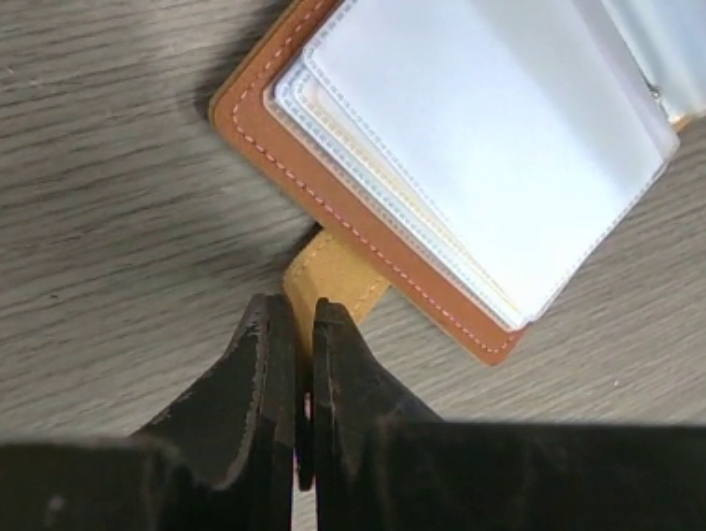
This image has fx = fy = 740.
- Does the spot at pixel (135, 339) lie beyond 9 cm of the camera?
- Yes
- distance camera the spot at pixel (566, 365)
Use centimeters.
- 21.9 cm
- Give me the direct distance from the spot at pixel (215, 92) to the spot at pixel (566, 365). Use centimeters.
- 13.6 cm
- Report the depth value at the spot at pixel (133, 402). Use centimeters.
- 15.6 cm
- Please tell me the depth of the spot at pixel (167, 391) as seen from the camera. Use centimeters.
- 15.9 cm
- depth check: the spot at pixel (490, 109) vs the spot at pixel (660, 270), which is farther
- The spot at pixel (660, 270)
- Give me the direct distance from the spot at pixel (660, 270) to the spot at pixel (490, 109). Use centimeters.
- 9.6 cm
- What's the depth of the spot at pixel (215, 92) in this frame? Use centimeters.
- 13.7 cm
